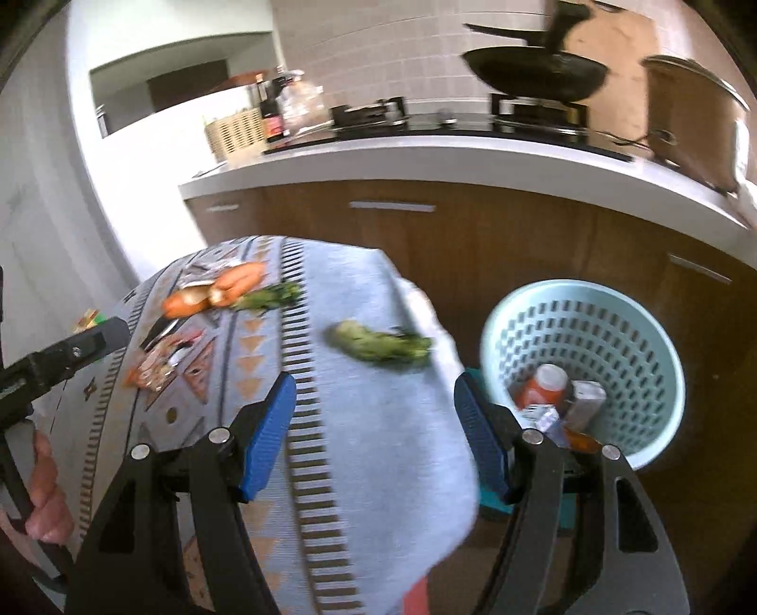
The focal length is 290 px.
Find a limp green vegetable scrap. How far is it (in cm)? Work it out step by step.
Pixel: (381, 348)
Endpoints: (375, 365), (381, 331)
Span in pixels = sqrt((381 - 375)^2 + (365 - 331)^2) = 35 px
Physical span ≈ 2.9 cm
Depth = focal length * physical span / span in pixels = 290 * 2.9 / 35 = 24.0 cm
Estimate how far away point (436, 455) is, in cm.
17.3
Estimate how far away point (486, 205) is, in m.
0.355
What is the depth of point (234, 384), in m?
0.232
